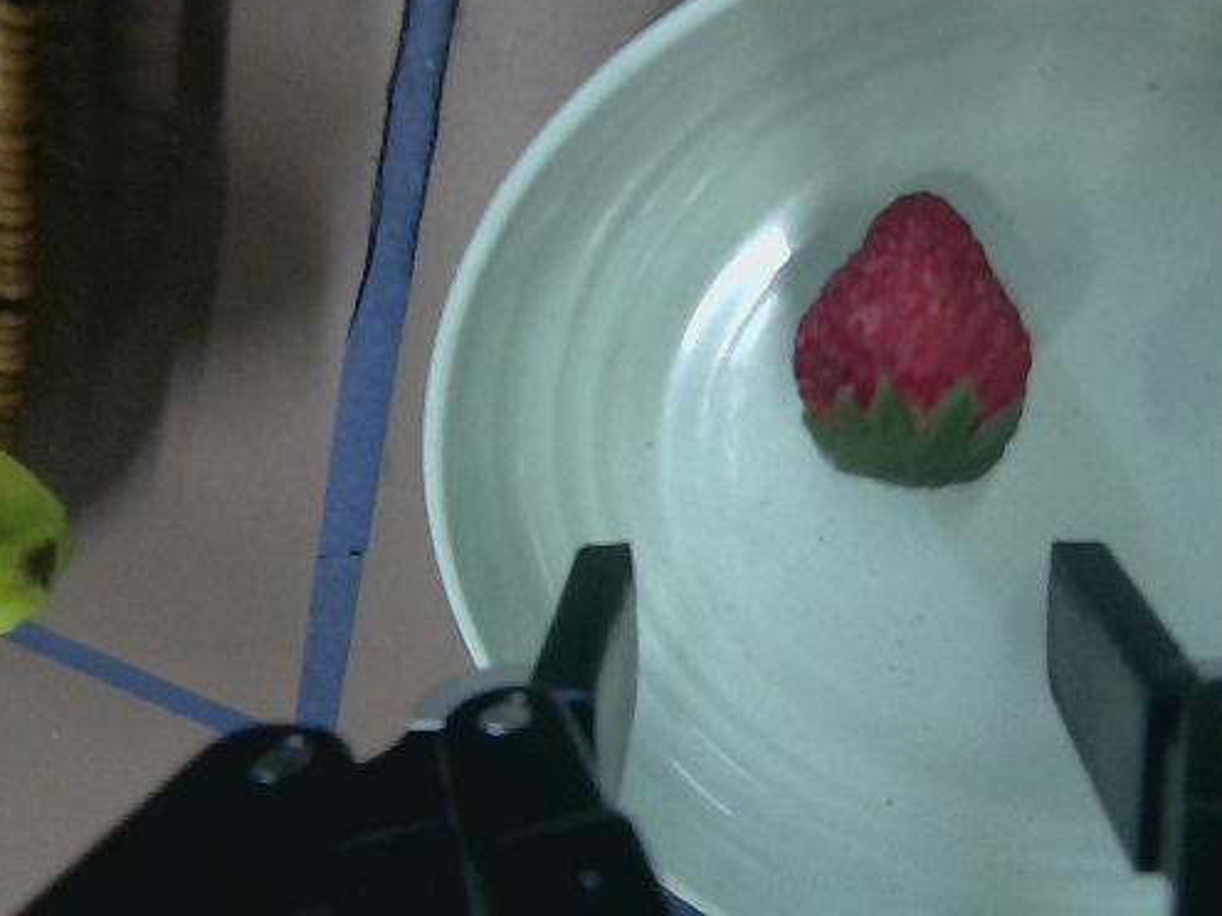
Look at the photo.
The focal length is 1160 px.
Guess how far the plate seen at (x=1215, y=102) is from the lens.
~5.6 in
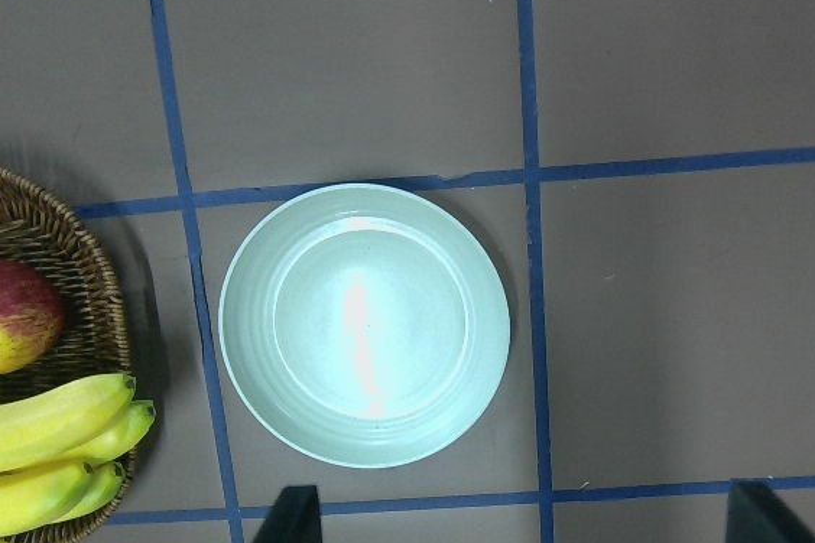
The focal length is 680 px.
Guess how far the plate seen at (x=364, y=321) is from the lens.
~18.6 in
